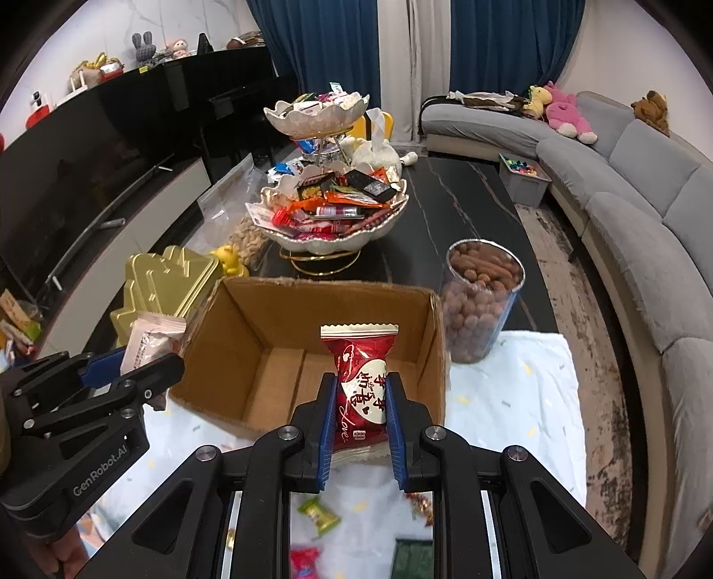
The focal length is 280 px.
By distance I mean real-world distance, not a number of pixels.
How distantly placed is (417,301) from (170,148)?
1.879 m

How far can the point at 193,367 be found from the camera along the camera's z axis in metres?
0.232

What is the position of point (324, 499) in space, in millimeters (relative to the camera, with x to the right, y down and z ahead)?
(-43, 225, 260)

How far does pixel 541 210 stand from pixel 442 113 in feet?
2.797

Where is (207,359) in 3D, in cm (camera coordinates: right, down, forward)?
(-16.3, 5.6, 25.6)

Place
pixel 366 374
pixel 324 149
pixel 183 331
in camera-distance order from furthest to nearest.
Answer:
pixel 324 149, pixel 183 331, pixel 366 374

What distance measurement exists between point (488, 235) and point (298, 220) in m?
0.399

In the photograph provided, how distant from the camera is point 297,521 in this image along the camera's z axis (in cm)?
24.2

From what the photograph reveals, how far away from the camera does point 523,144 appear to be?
125.6cm

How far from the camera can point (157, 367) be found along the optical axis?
0.118m

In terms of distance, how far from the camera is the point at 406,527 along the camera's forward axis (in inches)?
9.16

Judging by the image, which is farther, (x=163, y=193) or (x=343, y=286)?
(x=163, y=193)

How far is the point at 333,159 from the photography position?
2.417 feet

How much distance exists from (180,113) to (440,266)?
172.0cm

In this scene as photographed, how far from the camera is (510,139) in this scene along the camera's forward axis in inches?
49.95

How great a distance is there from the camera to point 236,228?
1.868 ft

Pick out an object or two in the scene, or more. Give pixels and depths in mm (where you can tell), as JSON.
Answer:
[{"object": "grey sofa", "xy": [646, 232]}, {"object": "red snack packet", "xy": [360, 379], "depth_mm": 111}]

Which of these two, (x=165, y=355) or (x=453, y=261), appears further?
(x=453, y=261)
